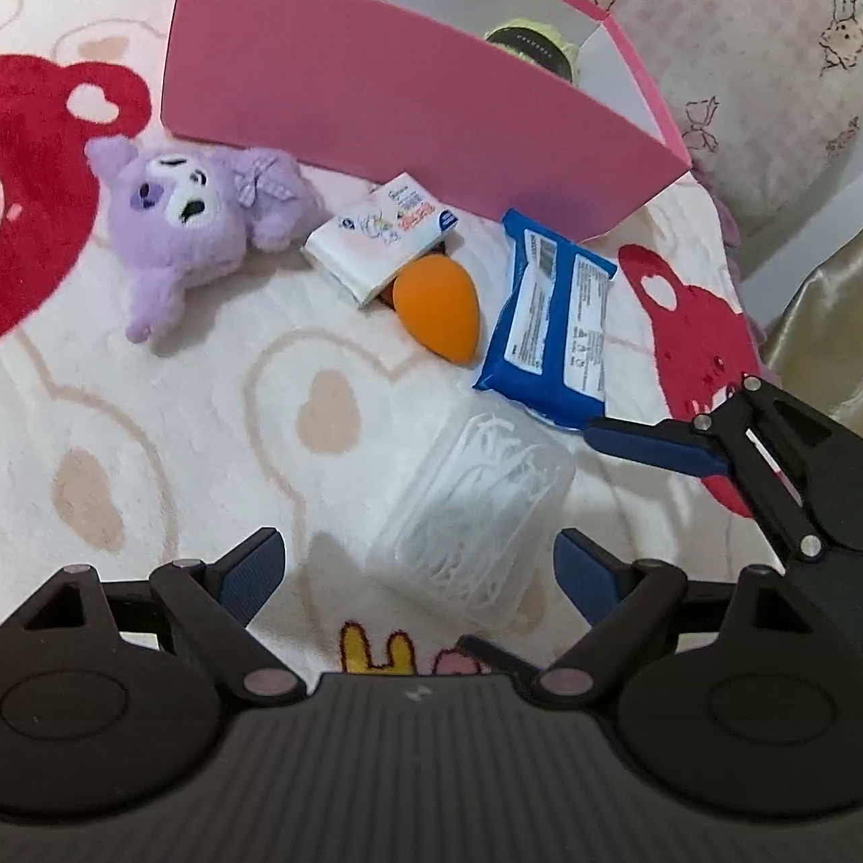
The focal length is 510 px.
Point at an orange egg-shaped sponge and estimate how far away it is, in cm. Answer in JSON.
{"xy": [434, 294], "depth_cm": 22.9}
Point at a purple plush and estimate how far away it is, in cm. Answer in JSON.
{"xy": [186, 212], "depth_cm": 18.0}
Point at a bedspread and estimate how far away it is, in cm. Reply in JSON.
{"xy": [32, 441], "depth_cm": 15.3}
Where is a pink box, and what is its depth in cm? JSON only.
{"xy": [374, 90], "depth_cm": 20.6}
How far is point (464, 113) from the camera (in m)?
0.220
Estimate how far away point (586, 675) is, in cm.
6.1
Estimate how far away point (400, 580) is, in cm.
18.7
